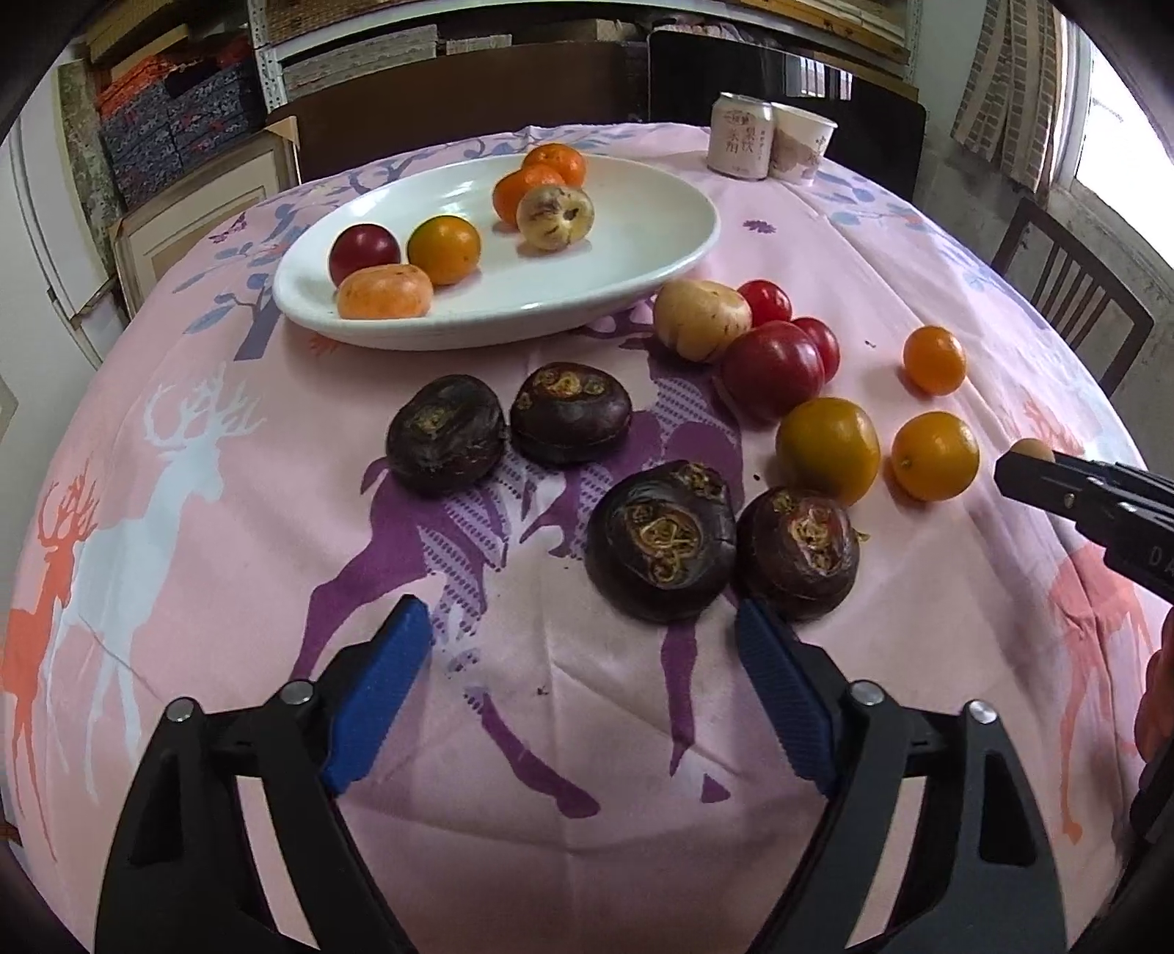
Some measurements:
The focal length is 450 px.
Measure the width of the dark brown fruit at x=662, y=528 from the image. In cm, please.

It measures about 4.1 centimetres.

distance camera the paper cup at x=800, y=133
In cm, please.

30.8 centimetres or so.

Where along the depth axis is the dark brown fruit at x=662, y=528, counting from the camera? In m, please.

About 0.119 metres.

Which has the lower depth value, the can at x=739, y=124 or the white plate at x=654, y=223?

The white plate is nearer.

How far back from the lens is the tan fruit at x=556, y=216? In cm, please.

The camera is 20.5 centimetres from the tan fruit at x=556, y=216.

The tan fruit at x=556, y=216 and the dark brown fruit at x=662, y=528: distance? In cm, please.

Around 17.6 centimetres.

